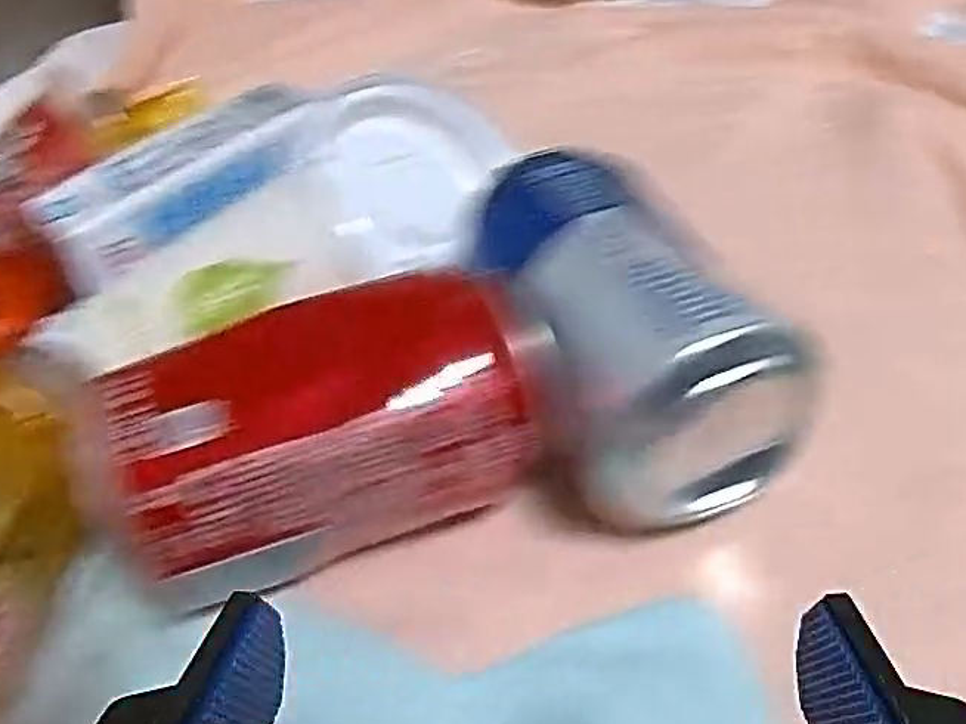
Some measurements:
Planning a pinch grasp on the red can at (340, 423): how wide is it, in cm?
About 6.4 centimeters
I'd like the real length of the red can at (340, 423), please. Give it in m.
About 0.107 meters
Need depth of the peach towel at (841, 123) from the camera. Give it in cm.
About 39.6 centimeters
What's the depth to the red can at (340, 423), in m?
About 0.205 meters
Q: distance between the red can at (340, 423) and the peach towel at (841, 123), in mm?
About 295 millimeters
